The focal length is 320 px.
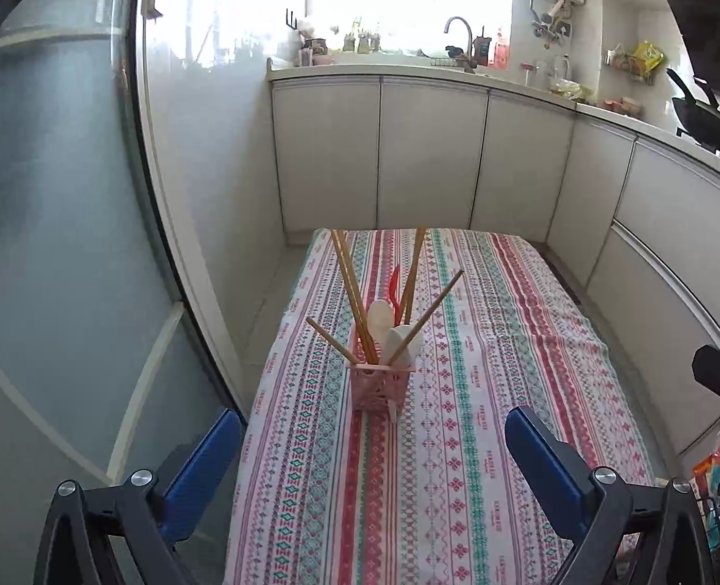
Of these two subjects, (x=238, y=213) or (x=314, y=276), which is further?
(x=238, y=213)

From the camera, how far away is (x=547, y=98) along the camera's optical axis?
0.920m

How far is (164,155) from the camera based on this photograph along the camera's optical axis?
30.6 centimetres

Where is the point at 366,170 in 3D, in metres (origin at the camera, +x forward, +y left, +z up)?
(1.186, -0.023, 0.481)

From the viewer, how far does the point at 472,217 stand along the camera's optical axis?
1285mm

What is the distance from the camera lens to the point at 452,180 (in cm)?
118.9

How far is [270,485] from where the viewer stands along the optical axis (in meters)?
0.316

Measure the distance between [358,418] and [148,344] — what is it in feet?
0.941

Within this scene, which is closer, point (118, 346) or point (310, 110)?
point (118, 346)

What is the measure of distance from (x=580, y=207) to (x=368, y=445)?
122.4cm

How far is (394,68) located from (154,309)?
3.531ft

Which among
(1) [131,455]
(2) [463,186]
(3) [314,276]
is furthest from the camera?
(2) [463,186]

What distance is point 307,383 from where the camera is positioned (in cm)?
44.1

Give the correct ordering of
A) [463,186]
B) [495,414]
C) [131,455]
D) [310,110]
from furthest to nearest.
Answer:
[463,186] → [310,110] → [495,414] → [131,455]

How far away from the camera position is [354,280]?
38.8 cm

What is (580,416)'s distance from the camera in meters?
0.376

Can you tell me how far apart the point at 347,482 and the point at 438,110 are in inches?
46.50

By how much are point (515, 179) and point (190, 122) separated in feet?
3.892

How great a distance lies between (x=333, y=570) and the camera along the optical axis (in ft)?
0.780

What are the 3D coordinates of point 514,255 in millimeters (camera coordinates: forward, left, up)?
(742, -392, 99)

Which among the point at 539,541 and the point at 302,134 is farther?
the point at 302,134

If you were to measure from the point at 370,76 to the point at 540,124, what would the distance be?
690mm

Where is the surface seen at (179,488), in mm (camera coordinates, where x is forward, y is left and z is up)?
(63, 50, -51)
